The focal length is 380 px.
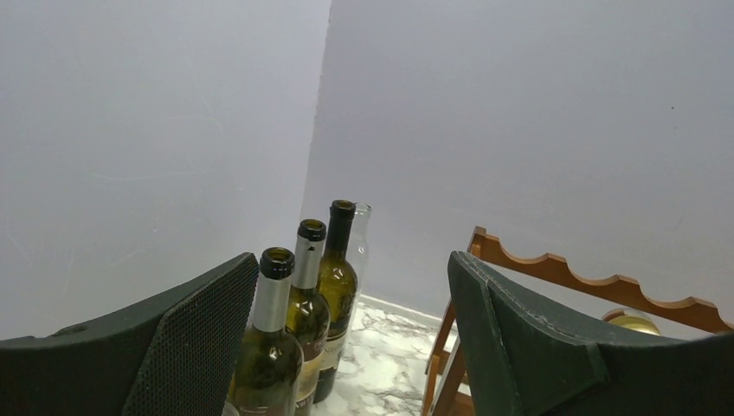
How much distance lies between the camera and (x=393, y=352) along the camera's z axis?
65.7 centimetres

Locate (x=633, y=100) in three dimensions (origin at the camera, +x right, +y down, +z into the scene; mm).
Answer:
(410, -174, 578)

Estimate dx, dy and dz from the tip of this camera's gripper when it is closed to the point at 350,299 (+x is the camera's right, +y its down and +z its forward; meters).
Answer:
(-0.017, 0.091, 0.328)

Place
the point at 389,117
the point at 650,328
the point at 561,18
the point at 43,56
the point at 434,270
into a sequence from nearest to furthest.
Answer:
the point at 43,56, the point at 650,328, the point at 561,18, the point at 389,117, the point at 434,270

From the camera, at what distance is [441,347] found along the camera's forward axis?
603 mm

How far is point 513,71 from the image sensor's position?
0.606 m

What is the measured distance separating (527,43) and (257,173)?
467 mm

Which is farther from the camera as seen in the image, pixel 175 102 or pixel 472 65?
pixel 472 65

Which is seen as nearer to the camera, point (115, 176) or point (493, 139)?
point (115, 176)

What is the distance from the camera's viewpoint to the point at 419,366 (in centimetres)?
64.0

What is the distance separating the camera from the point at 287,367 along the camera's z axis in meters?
0.335

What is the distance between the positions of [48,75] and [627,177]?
741 mm

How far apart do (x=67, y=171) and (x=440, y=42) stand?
54.5cm

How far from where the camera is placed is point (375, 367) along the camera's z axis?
2.018 feet

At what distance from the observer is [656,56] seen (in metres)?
0.552

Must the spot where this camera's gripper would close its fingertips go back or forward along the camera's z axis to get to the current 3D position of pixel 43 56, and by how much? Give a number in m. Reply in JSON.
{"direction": "forward", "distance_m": 0.095}

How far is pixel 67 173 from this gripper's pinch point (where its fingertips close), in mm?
262

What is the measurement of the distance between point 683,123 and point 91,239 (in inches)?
30.72

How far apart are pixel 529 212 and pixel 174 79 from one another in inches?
23.10

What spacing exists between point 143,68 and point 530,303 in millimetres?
357

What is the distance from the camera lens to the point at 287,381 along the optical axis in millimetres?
338

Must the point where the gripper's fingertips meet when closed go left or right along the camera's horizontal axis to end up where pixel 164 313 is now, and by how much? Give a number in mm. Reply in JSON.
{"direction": "left", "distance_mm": 40}

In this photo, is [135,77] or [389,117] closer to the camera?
[135,77]

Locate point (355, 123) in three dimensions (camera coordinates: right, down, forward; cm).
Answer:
(-2.8, -16.8, 70.7)

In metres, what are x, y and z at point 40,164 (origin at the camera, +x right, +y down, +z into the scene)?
(-0.231, -0.034, 0.260)

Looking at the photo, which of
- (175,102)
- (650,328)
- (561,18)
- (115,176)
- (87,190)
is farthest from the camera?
(561,18)

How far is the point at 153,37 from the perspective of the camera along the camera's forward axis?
1.050 ft
